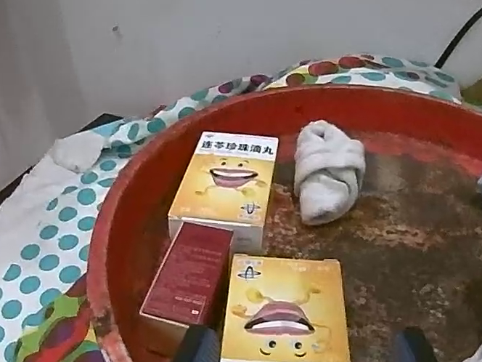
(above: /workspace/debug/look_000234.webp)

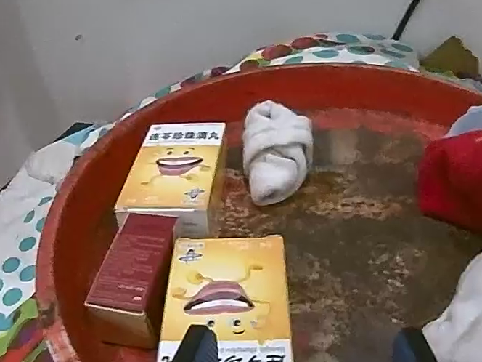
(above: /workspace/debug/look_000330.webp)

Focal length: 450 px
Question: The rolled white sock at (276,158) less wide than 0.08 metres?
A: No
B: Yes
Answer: B

